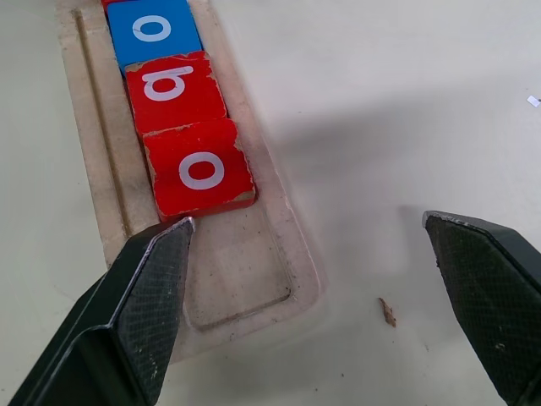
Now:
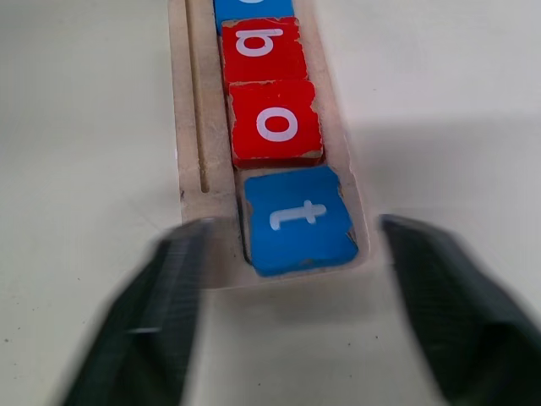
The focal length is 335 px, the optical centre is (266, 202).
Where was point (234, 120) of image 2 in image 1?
[154, 174]
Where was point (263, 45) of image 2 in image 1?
[173, 86]
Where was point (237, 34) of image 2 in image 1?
[144, 78]
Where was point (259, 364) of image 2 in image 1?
out of view
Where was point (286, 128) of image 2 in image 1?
[212, 173]
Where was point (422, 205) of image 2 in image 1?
[365, 228]
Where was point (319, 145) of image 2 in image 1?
[250, 185]
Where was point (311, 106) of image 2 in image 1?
[235, 145]
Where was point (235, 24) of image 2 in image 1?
[140, 67]
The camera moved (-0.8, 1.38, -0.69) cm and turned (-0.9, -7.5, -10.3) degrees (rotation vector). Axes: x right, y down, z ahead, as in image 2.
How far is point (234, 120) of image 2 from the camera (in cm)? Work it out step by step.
Same point in image 1: (154, 174)
Lens distortion: small
Corrected for the turn = (154, 174) rotated by (0.9, 7.5, 10.3) degrees = (208, 155)
Shift in y = 155 - 120 = 35 px
Pixels from centre = 155 - 202 = -47 px
Depth = (focal length * move down - pixels from centre * move ahead) / shift = (335 * 1.38 - (-47) * (-0.69)) / 35 = (462.3 - 32.43) / 35 = 429.87 / 35 = 12.3 cm
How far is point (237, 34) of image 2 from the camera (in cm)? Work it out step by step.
Same point in image 1: (144, 78)
Lens distortion: small
Corrected for the turn = (144, 78) rotated by (0.9, 7.5, 10.3) degrees = (214, 61)
Shift in y = 61 - 34 = 27 px
Pixels from centre = 61 - 202 = -141 px
Depth = (focal length * move down - pixels from centre * move ahead) / shift = (335 * 1.38 - (-141) * (-0.69)) / 27 = (462.3 - 97.29) / 27 = 365.01 / 27 = 13.5 cm
